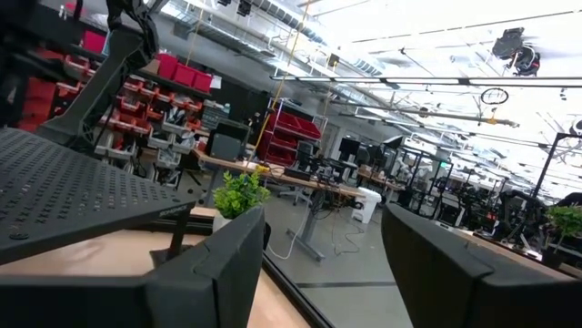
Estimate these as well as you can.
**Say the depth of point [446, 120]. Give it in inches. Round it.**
186 in

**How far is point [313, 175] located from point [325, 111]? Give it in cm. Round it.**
268 cm

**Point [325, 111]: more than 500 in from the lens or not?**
no

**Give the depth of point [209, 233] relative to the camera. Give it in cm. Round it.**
66 cm

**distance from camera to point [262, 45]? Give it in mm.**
4757 mm

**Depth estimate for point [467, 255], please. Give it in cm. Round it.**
7 cm

